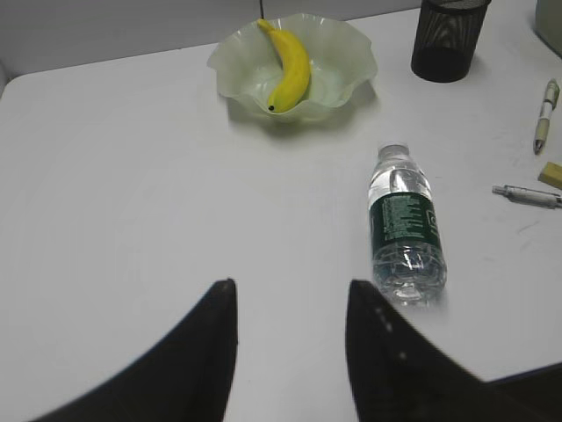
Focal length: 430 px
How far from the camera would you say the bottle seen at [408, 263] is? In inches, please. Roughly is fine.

14 inches, roughly.

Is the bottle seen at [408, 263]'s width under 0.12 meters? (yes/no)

yes

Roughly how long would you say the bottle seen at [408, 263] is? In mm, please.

Estimated 154 millimeters.

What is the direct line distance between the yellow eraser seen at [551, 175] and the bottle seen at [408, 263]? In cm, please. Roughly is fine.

roughly 21 centimeters

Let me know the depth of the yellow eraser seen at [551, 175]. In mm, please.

It's roughly 447 millimeters from the lens.

